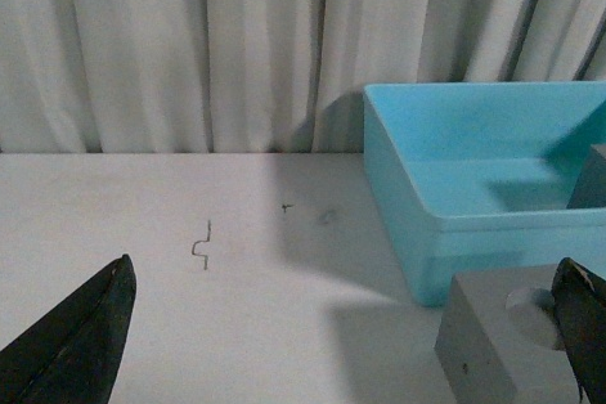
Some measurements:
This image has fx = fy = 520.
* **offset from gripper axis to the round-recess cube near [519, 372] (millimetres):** 118 right, 172 down
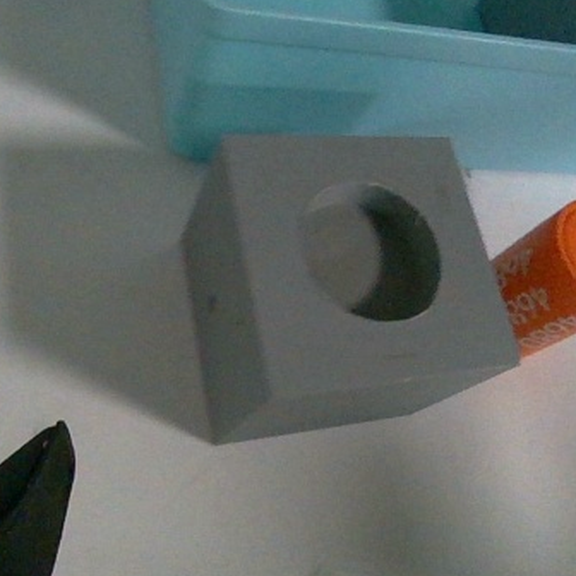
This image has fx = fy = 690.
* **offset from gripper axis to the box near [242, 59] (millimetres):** 20 left, 20 up
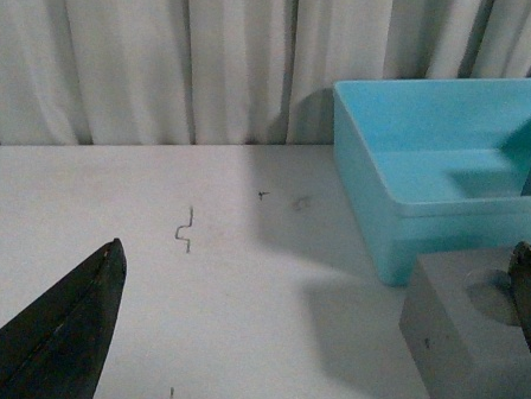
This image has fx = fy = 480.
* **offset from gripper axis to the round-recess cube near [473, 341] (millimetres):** 117 right, 172 down
